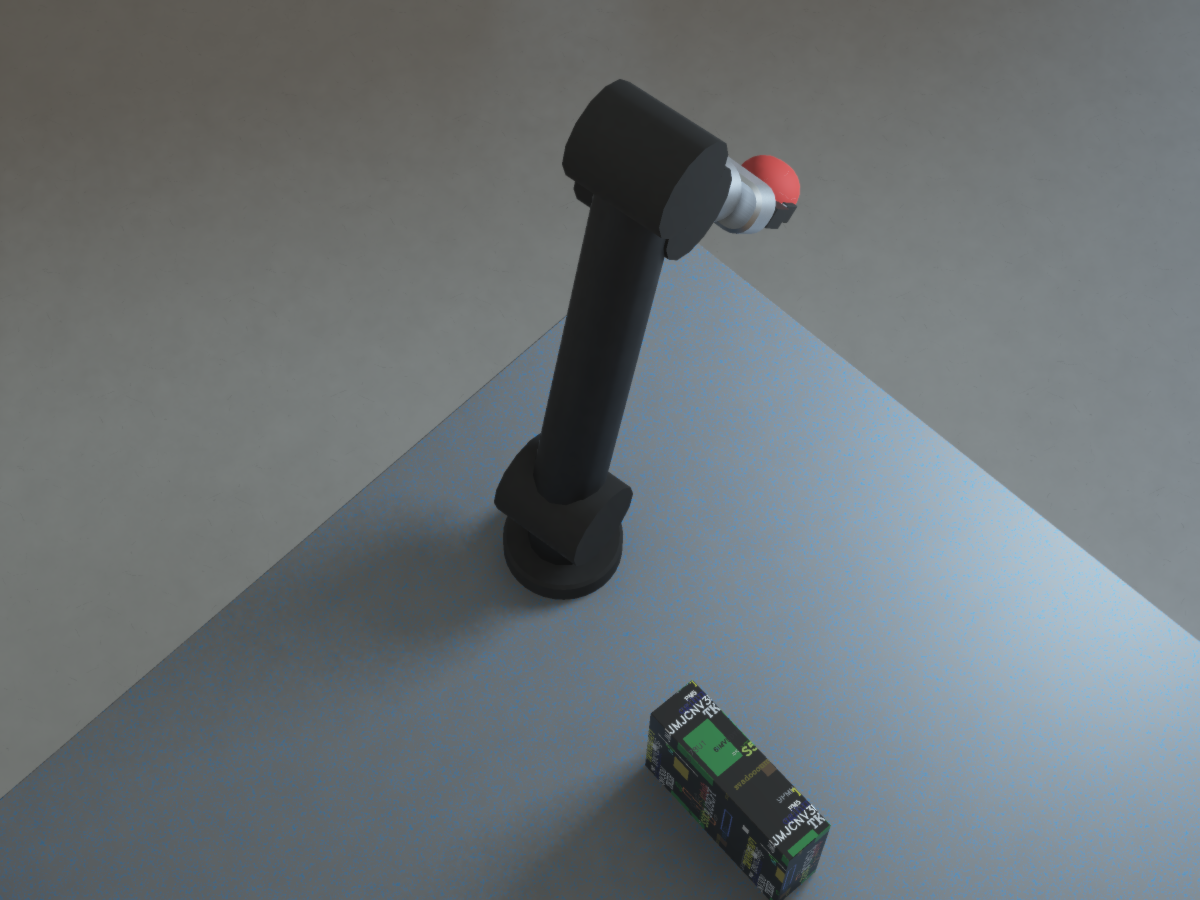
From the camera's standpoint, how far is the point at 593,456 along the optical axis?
2333mm

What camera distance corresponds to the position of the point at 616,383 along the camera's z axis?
7.367 ft

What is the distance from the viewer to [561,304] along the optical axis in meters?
3.81

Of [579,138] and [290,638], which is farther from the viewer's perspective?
[290,638]

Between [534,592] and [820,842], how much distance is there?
472 millimetres

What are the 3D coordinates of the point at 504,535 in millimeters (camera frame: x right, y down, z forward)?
(-112, 100, 2530)

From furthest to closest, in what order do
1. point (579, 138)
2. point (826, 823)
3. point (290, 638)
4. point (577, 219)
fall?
point (577, 219) > point (290, 638) > point (826, 823) > point (579, 138)

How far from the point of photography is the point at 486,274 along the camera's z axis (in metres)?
3.84

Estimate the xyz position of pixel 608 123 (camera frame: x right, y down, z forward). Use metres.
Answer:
(0.008, -0.304, 2.009)

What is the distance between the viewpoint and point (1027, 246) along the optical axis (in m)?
3.89

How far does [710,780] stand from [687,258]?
776mm

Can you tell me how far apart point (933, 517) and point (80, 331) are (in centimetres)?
178.3

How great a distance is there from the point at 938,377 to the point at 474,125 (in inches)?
38.70

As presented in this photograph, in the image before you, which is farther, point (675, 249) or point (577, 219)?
point (577, 219)

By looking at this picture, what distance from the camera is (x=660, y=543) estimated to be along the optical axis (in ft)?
8.42

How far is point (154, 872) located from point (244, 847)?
0.329 ft

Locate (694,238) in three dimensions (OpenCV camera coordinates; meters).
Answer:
(0.095, -0.212, 2.162)

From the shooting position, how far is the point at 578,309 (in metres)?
2.18

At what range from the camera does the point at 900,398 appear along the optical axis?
373.3 cm

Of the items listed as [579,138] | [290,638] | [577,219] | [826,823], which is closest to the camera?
[579,138]

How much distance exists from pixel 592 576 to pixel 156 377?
1.46 meters

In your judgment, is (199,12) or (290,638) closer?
(290,638)

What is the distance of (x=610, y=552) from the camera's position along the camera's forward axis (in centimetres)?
252.0
